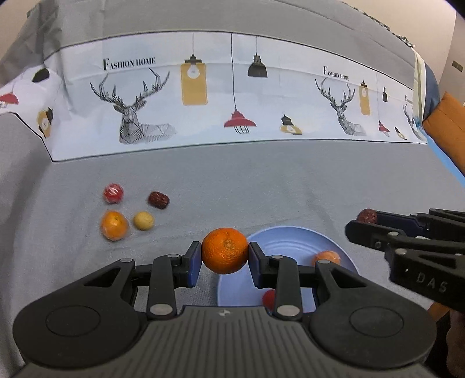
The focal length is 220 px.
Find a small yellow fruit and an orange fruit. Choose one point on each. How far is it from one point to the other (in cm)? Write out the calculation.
Small yellow fruit: at (144, 221), depth ≈ 27.6 cm
Orange fruit: at (225, 247), depth ≈ 14.5 cm
Difference across the image ≈ 11.0 cm
Depth difference = 27.6 - 14.5 = 13.1 cm
Total distance = sqrt(difference across the image^2 + depth difference^2) = sqrt(11.0^2 + 13.1^2) = 17.1 cm
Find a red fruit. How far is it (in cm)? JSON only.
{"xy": [113, 192], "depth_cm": 29.2}
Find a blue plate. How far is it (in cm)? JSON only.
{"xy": [299, 243], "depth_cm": 29.1}
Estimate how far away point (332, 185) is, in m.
0.40
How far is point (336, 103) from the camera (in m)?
0.59
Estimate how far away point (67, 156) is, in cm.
34.4
